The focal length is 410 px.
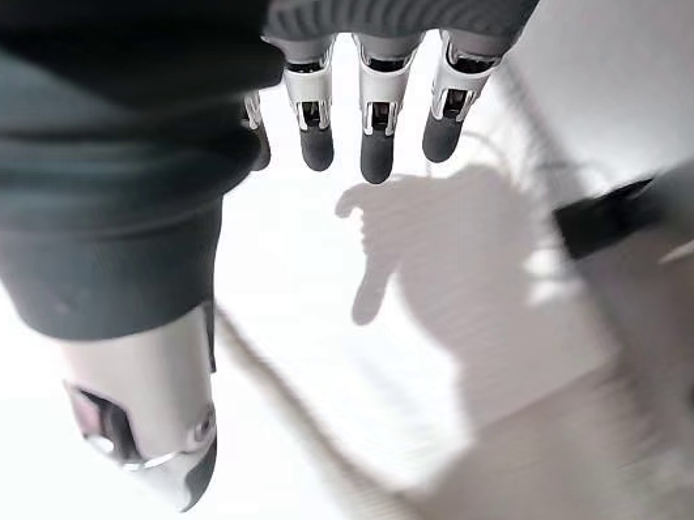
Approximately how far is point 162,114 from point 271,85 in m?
0.020

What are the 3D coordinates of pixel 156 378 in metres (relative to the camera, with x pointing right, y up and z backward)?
(-0.032, -0.020, -0.067)

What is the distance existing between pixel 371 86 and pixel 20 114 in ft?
0.385

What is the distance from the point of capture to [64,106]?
0.045 meters

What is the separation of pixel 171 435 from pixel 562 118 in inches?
9.50

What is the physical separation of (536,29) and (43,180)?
0.241 meters

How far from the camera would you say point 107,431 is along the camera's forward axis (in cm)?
6.9

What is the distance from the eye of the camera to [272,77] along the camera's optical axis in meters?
0.063

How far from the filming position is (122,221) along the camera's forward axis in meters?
0.053

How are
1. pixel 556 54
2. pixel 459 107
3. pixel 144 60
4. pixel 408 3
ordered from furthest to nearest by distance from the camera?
pixel 556 54 > pixel 459 107 > pixel 408 3 > pixel 144 60

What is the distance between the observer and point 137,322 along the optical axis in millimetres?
61

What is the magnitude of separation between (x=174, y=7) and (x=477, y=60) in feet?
0.304

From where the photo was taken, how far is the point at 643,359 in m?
0.245

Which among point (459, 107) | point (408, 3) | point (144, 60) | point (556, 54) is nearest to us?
point (144, 60)

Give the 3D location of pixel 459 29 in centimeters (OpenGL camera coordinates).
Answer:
(2.2, 4.6, -8.6)

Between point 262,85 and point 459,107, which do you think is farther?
point 459,107

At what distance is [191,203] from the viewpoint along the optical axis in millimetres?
58

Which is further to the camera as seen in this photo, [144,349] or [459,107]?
[459,107]

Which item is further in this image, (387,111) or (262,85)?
(387,111)

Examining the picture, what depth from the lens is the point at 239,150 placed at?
0.062 meters

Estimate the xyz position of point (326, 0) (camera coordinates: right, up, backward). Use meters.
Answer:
(-0.003, 0.042, -0.068)

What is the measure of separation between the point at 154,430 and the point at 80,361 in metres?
0.019

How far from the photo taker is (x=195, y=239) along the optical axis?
6.3 centimetres
